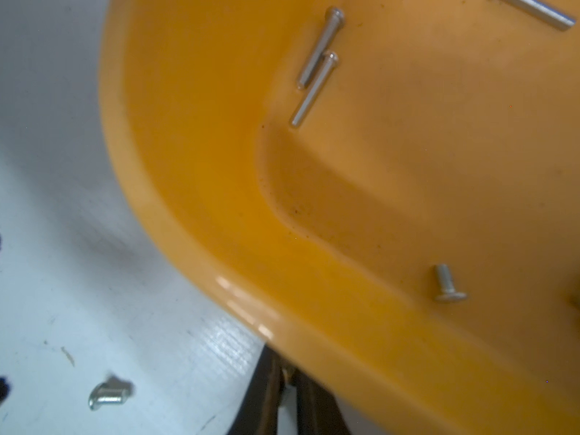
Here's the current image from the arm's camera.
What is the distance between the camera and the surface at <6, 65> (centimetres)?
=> Roughly 11.2 centimetres.
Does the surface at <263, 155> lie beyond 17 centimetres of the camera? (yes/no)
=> no
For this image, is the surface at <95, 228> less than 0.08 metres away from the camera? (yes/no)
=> no
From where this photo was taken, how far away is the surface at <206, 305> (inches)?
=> Around 3.7 inches.
